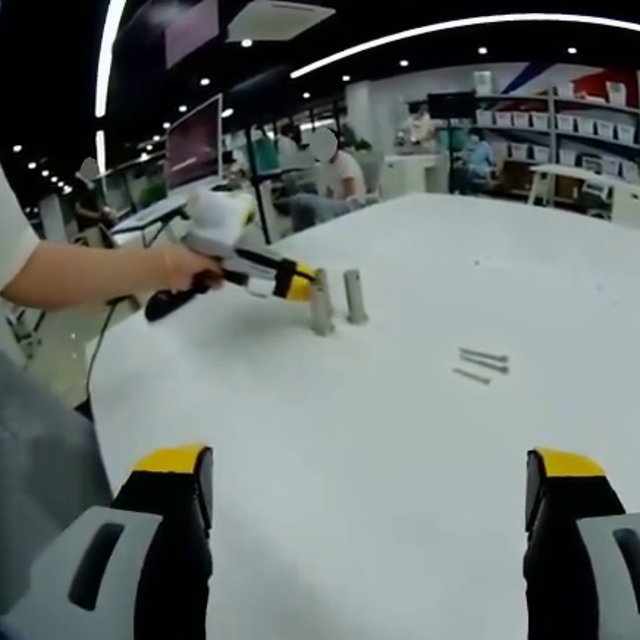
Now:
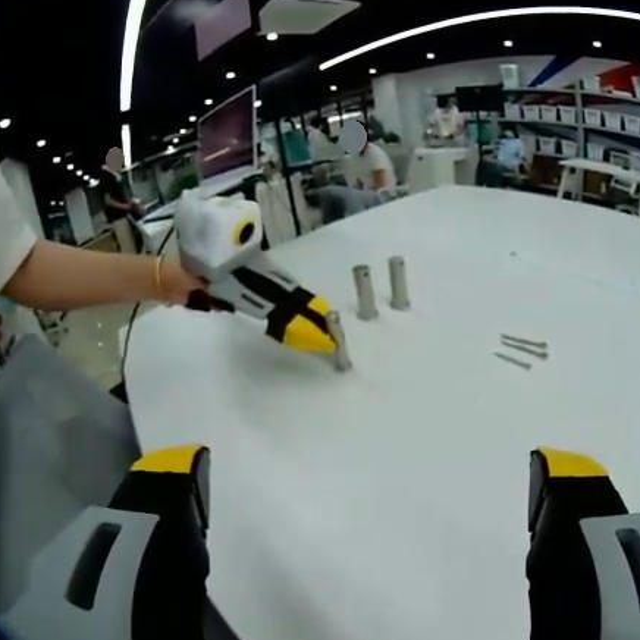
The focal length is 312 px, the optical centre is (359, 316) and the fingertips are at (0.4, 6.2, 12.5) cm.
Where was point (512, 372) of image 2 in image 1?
[472, 387]
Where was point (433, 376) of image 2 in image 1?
[389, 392]
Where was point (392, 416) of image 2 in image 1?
[348, 433]
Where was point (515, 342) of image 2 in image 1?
[475, 356]
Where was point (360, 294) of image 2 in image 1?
[315, 308]
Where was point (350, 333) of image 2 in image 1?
[307, 347]
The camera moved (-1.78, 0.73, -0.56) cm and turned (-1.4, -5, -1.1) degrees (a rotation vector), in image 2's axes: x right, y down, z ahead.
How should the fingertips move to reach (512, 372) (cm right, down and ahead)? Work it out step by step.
In image 1: (472, 387)
Lens distortion: too large to triangulate
Estimated depth ~ 26.4 cm
Right of the camera ~ 14.3 cm
Down from the camera ~ 5.2 cm
Offset = (right, down, depth) - fingertips = (14.3, 5.2, 26.4) - (0.4, 6.2, 12.5) = (13.9, -1.0, 13.9) cm
Between the fingers? no
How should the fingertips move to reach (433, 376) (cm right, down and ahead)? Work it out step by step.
In image 1: (389, 392)
Lens distortion: too large to triangulate
Estimated depth ~ 27.9 cm
Right of the camera ~ 6.8 cm
Down from the camera ~ 5.6 cm
Offset = (right, down, depth) - fingertips = (6.8, 5.6, 27.9) - (0.4, 6.2, 12.5) = (6.4, -0.6, 15.4) cm
Between the fingers? no
